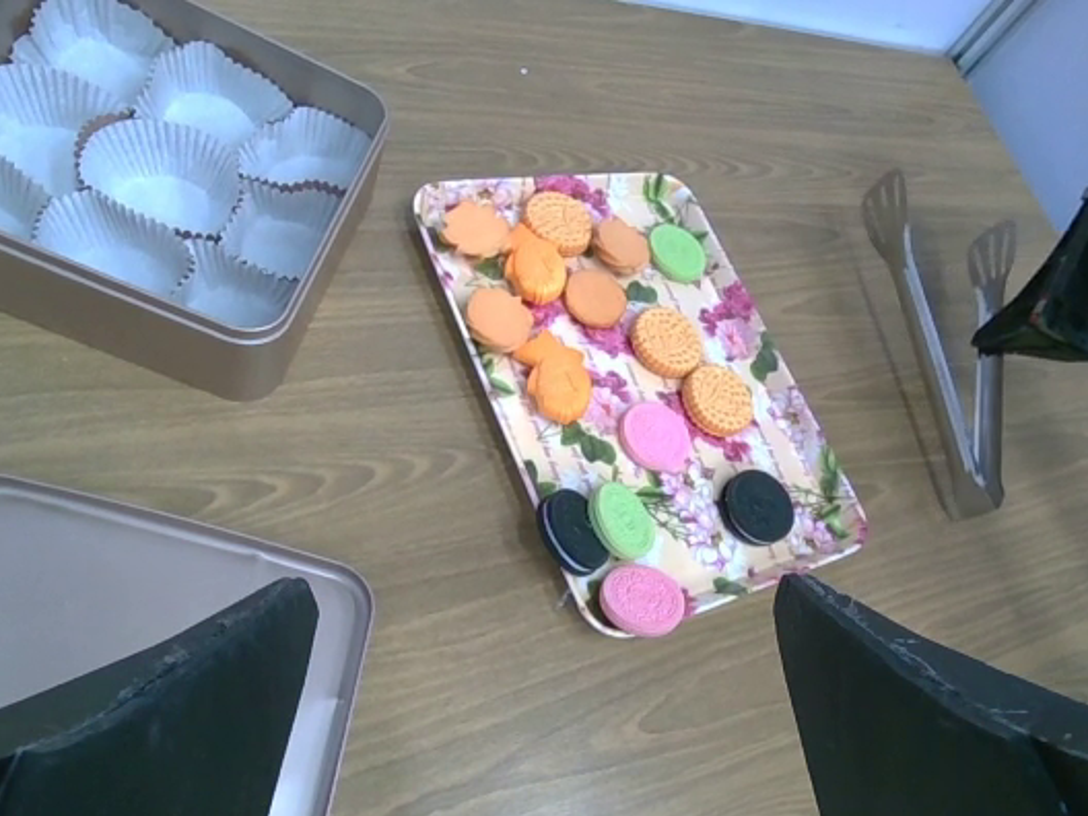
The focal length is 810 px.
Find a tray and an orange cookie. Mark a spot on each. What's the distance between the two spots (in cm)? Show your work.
Tray: at (578, 454), depth ≈ 46.1 cm
Orange cookie: at (664, 338), depth ≈ 50.7 cm
Gap across the image ≈ 9.4 cm
Depth gap = 50.7 - 46.1 = 4.6 cm
Total distance = √(gap across the image² + depth gap²) = √(9.4² + 4.6²) = 10.5 cm
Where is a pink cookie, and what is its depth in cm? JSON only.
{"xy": [641, 598], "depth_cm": 42.1}
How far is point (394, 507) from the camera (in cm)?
41.1
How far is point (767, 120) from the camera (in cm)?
67.7
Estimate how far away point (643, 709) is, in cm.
41.8
